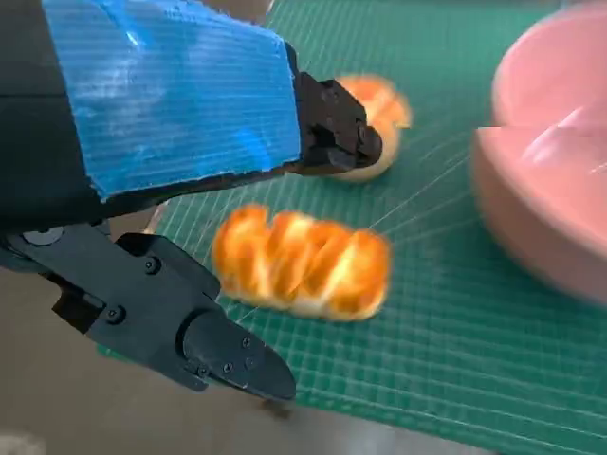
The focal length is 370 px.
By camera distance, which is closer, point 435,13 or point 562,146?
point 562,146

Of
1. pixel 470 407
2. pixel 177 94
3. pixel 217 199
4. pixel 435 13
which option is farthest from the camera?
pixel 435 13

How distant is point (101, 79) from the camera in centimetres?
5.5

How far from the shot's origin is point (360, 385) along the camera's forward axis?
8.28 inches

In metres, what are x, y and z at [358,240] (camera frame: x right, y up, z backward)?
(0.031, -0.006, -0.210)

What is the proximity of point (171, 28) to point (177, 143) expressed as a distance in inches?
0.75

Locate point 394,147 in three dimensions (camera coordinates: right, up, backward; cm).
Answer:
(6.5, 5.9, -26.4)

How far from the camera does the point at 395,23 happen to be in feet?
1.27

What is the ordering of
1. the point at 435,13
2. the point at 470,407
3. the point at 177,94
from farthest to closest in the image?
the point at 435,13, the point at 470,407, the point at 177,94

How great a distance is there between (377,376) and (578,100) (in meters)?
0.23

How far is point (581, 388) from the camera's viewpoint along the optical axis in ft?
0.67

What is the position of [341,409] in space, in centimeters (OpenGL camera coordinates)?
(2.2, -10.0, -20.5)

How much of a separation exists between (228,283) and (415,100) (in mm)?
230

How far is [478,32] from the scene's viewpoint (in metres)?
0.37

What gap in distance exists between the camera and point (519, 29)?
14.51 inches

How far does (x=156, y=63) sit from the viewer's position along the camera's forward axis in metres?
0.06

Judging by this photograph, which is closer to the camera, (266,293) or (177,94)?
(177,94)

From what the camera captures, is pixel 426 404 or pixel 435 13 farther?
pixel 435 13

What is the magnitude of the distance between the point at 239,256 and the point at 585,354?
206 millimetres

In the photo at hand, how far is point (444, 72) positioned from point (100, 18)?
0.35m

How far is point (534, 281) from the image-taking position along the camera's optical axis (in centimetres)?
23.5

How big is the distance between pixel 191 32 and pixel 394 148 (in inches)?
8.59

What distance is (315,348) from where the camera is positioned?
0.731ft
